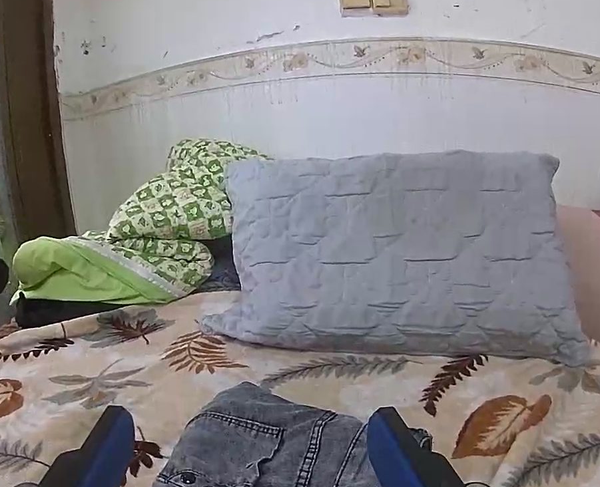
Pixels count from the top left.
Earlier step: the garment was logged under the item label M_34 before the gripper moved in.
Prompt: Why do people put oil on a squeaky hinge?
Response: Oil reduces the friction between the moving parts, so the hinge turns smoothly and quietly.

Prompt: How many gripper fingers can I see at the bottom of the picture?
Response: Two fingers

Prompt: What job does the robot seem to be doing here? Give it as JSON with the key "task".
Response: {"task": "handling or folding a grey denim garment on a bed"}

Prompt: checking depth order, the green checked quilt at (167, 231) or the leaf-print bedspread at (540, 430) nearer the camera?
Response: Pretty sure it's the leaf-print bedspread.

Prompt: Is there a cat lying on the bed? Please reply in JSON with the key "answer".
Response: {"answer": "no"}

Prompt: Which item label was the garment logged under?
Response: M_34

